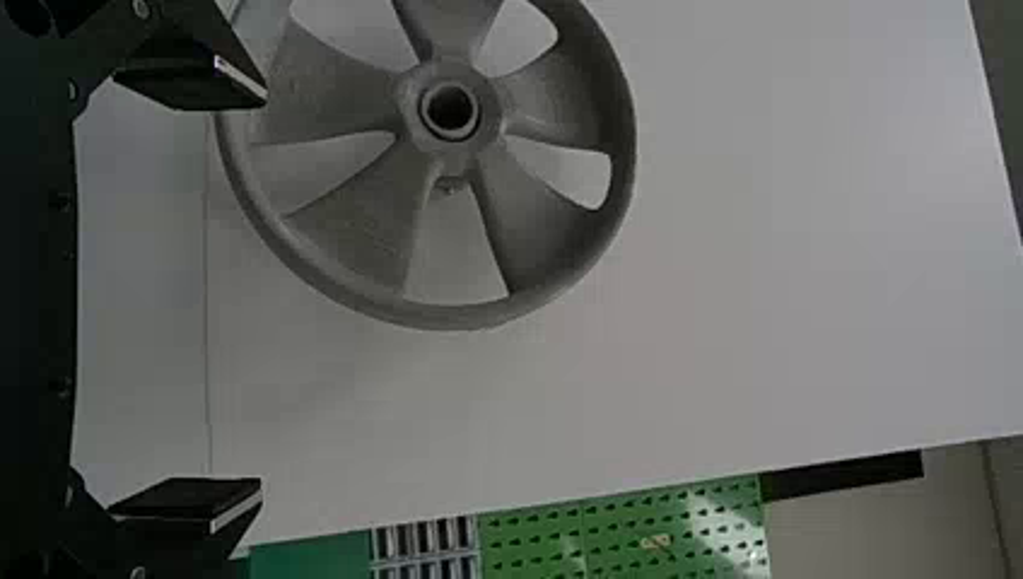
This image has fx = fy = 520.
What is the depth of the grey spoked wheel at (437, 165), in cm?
35.0
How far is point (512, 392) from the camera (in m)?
0.44
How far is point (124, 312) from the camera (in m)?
0.40
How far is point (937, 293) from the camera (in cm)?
51.3
